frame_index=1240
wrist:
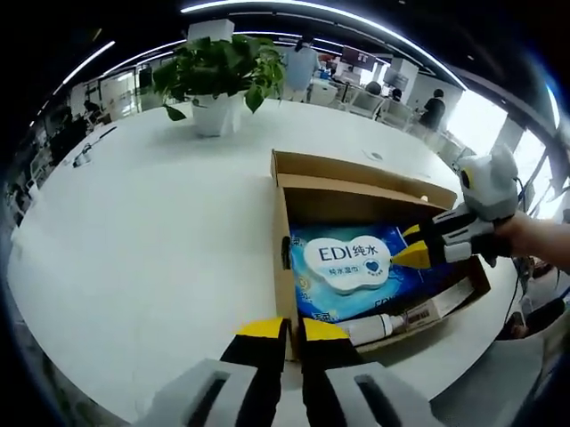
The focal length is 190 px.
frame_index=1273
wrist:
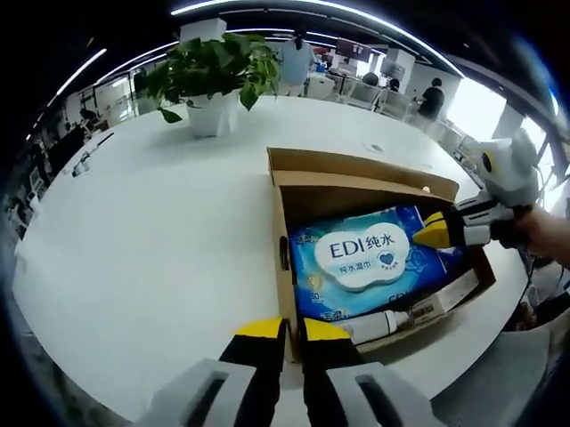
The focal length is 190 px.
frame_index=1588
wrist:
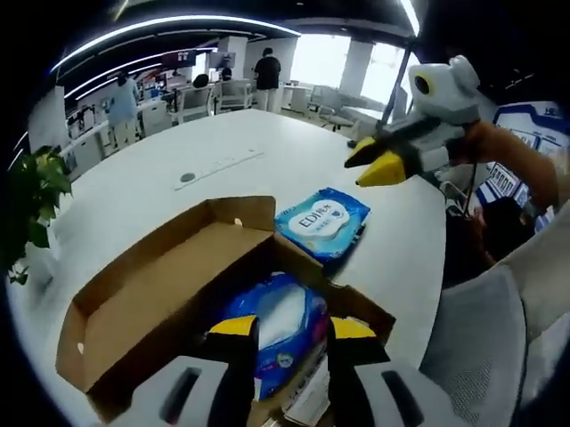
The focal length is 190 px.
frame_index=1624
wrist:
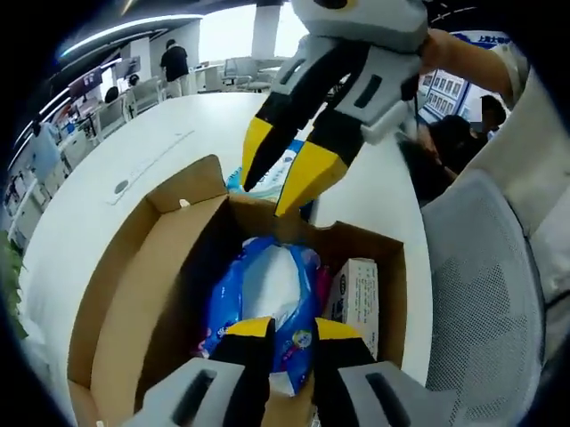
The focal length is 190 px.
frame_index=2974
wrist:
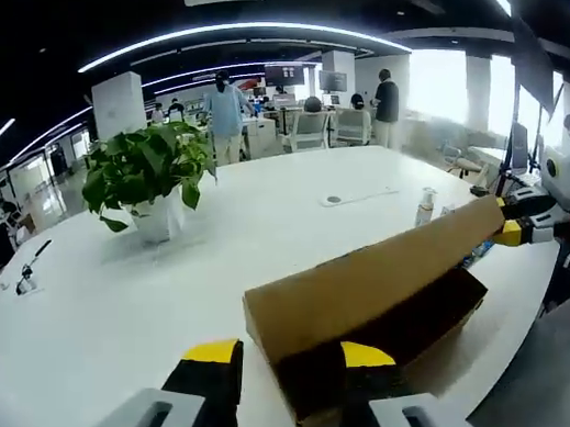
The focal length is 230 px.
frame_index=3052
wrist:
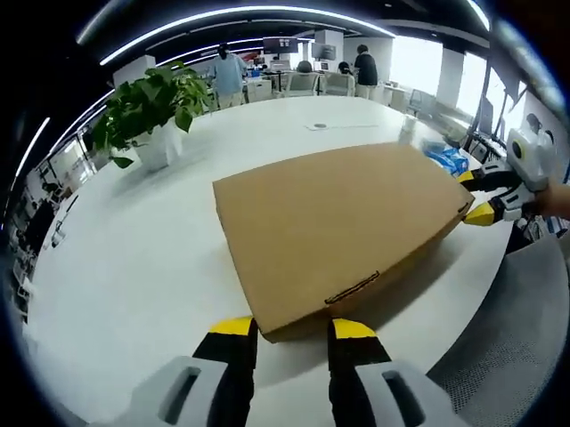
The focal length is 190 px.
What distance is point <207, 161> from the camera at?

About 0.398 m

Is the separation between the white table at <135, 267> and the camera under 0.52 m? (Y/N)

Y

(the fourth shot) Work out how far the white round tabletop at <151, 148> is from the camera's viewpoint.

About 0.349 m

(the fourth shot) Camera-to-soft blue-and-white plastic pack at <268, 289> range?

About 0.143 m

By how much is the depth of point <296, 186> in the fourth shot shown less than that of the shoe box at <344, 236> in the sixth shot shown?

0.028 m

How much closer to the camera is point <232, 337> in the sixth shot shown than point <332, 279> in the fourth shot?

0.091 m

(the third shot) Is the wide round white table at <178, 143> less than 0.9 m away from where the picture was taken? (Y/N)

Y

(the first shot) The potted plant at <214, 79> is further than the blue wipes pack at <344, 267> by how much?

About 0.074 m

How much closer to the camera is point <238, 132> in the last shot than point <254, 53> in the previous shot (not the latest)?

4.574 m

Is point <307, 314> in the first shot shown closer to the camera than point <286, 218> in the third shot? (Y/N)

Y

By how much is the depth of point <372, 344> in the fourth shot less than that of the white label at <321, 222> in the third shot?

0.171 m

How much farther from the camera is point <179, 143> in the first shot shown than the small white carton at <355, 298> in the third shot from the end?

0.261 m

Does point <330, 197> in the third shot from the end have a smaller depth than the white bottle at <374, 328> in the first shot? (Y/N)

N

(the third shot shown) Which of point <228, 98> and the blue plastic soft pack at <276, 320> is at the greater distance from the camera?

Point <228, 98>

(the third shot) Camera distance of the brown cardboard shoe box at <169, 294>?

About 0.143 m

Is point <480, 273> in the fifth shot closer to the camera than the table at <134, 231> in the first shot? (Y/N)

N

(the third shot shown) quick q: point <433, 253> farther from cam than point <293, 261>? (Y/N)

Y

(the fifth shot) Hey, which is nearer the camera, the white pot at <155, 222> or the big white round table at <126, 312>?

The big white round table

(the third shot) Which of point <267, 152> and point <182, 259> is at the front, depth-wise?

Point <182, 259>

